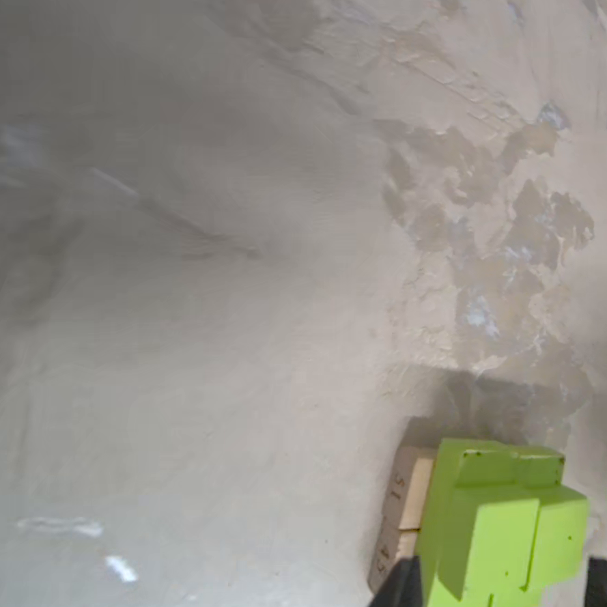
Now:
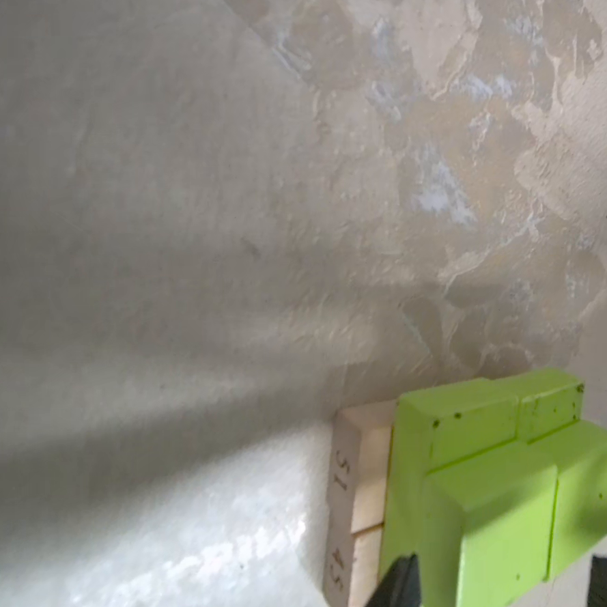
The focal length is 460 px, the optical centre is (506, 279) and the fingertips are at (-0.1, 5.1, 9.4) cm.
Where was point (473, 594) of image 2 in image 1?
[479, 566]
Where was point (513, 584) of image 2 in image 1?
[503, 577]
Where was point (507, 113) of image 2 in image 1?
[527, 269]
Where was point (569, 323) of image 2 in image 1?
[560, 420]
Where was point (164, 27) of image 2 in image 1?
[358, 218]
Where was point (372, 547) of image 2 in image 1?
[410, 544]
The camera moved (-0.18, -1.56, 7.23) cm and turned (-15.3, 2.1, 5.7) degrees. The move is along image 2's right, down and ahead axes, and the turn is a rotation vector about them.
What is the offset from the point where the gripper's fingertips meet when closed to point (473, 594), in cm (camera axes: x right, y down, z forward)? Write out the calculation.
Same point in image 1: (479, 566)
Lens distortion: small
Corrected for the turn = (479, 566) rotated by (15.3, -2.1, -5.7) degrees = (486, 419)
Parallax in y = 419 - 594 = -175 px
Pixels from centre = 419 - 279 = 140 px
Depth = (focal length × move down - pixels from centre × move ahead) / parallax = (460 × (-1.56) - 140 × 7.23) / (-175) = (-717.6 - 1012.2) / (-175) = -1729.8 / (-175) = 9.9 cm
Right of the camera ≈ -0.7 cm
Down from the camera ≈ 6.4 cm
Offset = (right, down, depth) - fingertips = (-0.7, 6.4, 9.9) - (-0.1, 5.1, 9.4) = (-0.6, 1.3, 0.5) cm
Would the fingertips close on that exact spot? maybe
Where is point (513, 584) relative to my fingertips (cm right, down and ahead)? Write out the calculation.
Same point in image 1: (503, 577)
Lens distortion: small
Corrected for the turn = (503, 577) rotated by (15.3, -2.1, -5.7) degrees = (508, 425)
Parallax in y = 425 - 584 = -159 px
Pixels from centre = 425 - 279 = 146 px
Depth = (focal length × move down - pixels from centre × move ahead) / parallax = (460 × (-1.56) - 146 × 7.23) / (-159) = (-717.6 - 1055.58) / (-159) = -1773.18 / (-159) = 11.2 cm
Right of the camera ≈ 0.2 cm
Down from the camera ≈ 7.0 cm
Offset = (right, down, depth) - fingertips = (0.2, 7.0, 11.2) - (-0.1, 5.1, 9.4) = (0.3, 1.9, 1.8) cm
Would the fingertips close on that exact spot? no
